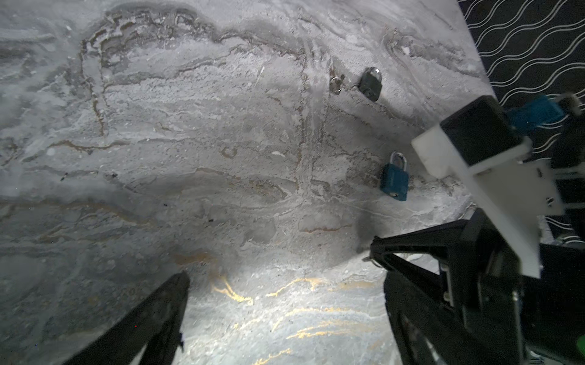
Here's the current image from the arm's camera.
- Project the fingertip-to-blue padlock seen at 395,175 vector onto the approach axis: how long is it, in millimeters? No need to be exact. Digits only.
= 170
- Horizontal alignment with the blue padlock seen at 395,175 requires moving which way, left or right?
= right
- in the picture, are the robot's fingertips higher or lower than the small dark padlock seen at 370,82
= lower
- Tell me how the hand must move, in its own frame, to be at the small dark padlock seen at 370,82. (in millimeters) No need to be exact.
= 122 right, 62 up, 249 forward
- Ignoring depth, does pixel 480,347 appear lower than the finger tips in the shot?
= yes
